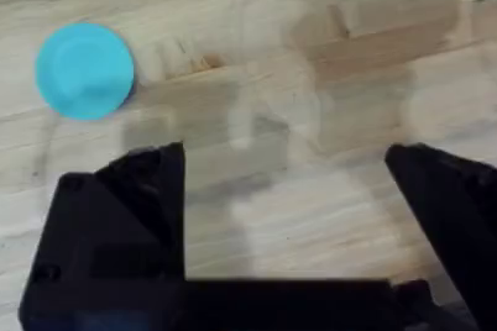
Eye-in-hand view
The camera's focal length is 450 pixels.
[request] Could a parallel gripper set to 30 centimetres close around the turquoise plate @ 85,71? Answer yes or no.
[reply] Yes
